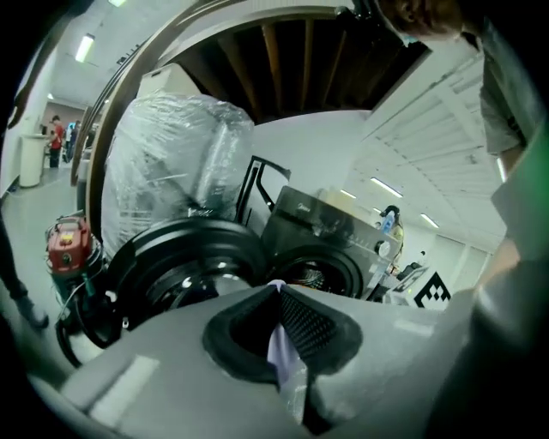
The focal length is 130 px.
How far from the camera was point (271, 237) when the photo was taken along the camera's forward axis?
49.7 cm

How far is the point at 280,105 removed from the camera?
1189mm

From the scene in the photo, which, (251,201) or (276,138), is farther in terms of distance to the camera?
(276,138)

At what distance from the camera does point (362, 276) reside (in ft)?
1.560

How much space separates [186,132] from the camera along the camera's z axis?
0.318 meters

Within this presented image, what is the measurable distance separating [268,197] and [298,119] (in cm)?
115.1

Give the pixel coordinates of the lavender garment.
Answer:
[280,350]

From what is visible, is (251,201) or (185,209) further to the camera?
(251,201)

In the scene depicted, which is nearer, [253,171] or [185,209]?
[185,209]

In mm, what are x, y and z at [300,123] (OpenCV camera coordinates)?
(312, -1222, 1384)

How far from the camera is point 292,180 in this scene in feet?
5.076

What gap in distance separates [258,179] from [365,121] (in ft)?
5.709

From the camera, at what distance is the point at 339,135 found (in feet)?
4.559

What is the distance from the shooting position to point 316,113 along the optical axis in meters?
1.330

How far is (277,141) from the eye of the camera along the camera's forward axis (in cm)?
145.6

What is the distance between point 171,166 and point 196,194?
12.4 centimetres

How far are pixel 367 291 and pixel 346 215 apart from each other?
0.395 meters

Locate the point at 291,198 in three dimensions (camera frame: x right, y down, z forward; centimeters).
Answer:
(5.7, -8.3, 46.9)
